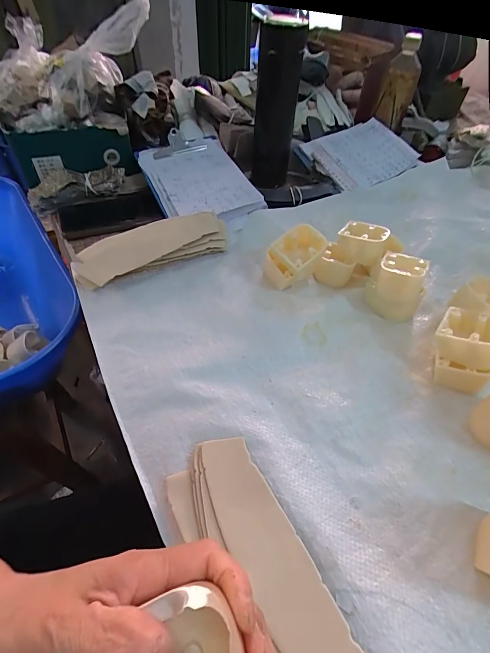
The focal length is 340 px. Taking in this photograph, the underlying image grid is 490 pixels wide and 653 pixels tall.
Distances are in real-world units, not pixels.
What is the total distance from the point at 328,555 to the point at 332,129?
742 mm

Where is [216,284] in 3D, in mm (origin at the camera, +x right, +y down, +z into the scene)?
(-36, -55, 441)

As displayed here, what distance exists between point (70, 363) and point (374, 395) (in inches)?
41.92

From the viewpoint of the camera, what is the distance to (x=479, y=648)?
0.739 feet

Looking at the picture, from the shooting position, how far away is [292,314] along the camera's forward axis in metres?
0.40

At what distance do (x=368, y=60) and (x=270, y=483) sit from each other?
2.699 ft

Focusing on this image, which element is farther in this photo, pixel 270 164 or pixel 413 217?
pixel 270 164

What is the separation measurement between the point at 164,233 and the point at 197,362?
0.641 ft

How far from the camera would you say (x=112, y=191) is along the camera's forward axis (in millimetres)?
554

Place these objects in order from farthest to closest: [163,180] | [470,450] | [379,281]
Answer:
[163,180], [379,281], [470,450]

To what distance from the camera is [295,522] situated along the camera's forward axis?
26.1cm

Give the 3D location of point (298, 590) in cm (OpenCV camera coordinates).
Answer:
(3.6, 17.9, 23.1)

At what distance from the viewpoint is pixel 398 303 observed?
1.293 feet

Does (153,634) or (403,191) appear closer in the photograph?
(153,634)

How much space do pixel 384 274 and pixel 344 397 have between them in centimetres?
15.0

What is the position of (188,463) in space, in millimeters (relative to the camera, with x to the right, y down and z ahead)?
(-49, 117, 290)

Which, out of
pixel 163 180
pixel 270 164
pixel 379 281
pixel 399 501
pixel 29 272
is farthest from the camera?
pixel 29 272

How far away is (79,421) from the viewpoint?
1027mm

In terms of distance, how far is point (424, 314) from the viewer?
426 millimetres

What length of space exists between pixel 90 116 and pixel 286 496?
24.25 inches

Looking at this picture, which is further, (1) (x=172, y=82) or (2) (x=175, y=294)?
(1) (x=172, y=82)

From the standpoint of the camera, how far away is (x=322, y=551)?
25.0 centimetres

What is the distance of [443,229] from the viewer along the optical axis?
1.757 feet
